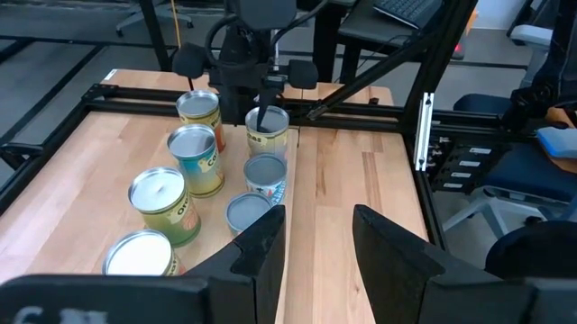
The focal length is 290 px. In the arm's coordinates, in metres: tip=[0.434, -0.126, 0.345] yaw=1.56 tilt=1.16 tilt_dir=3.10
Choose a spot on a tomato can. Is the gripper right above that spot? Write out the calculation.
Tomato can: at (141, 256)
Going straight down, the gripper lands: below the picture
Offset right in the picture ≈ -0.152 m
Offset up in the picture ≈ 0.085 m
Picture right, in the arm's axes = (cos(yaw), sin(yaw)) = (cos(1.56), sin(1.56)) = (0.011, 1.000)
Picture up, in the arm's axes = (-sin(yaw), cos(yaw)) = (-1.000, 0.011)
Move = offset right · picture right + offset up · picture up = -0.152 · (0.011, 1.000) + 0.085 · (-1.000, 0.011) = (-0.087, -0.151) m
Goal = tip + move = (0.434, -0.126) + (-0.087, -0.151) = (0.347, -0.277) m
Length of the move = √((-0.087)² + (-0.151)²) = 0.174 m
Lined up (within 0.02 m)? 0.174 ≥ 0.02, so no
